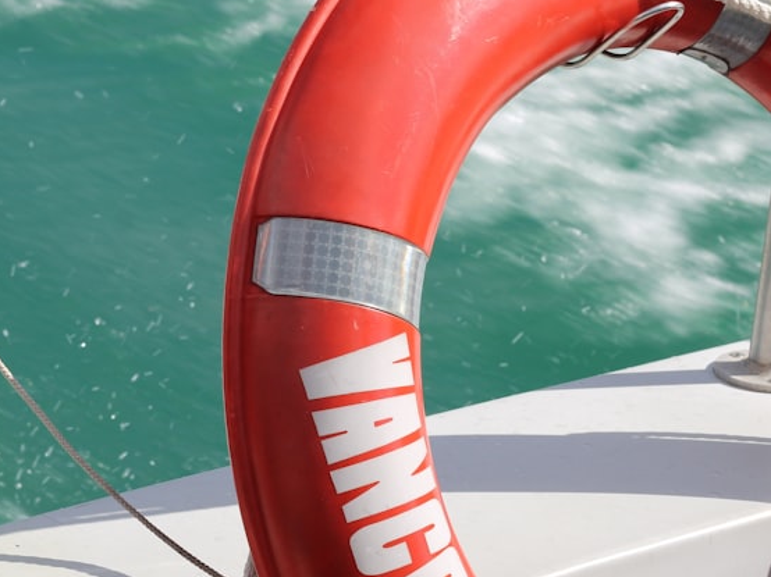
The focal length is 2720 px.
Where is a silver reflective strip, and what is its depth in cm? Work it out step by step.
Pixel: (340, 264)
Edges: (256, 246), (422, 282)
Apparent size = √((422 - 256)² + (282 - 246)²) = 170 px
Actual size ≈ 11.3 cm
Distance = focal length · actual size / apparent size = 2720 · 11.3 / 170 = 180.8 cm
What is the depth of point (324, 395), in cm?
179.1
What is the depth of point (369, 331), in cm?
180.5
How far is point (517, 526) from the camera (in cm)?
207.8
